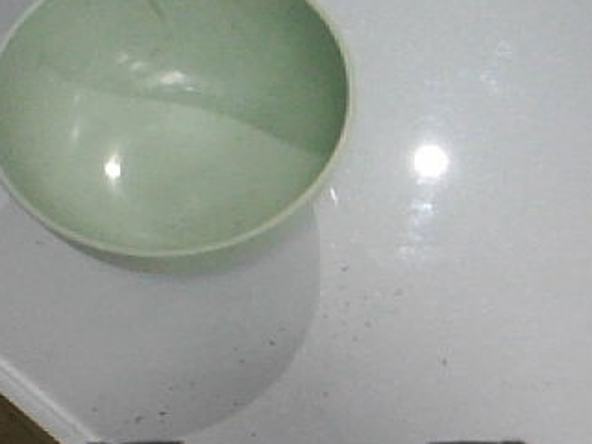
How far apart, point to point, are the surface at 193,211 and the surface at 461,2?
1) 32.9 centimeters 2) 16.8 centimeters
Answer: 2) 16.8 centimeters
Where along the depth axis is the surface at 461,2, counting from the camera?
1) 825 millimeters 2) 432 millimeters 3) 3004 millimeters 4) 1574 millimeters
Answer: 2) 432 millimeters
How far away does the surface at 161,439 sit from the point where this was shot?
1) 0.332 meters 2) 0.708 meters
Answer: 1) 0.332 meters
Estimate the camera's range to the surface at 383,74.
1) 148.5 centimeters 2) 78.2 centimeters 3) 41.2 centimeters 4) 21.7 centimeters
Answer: 3) 41.2 centimeters
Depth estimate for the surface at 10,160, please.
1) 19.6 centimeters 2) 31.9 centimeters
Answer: 2) 31.9 centimeters
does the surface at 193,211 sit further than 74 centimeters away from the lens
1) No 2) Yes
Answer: 1) No
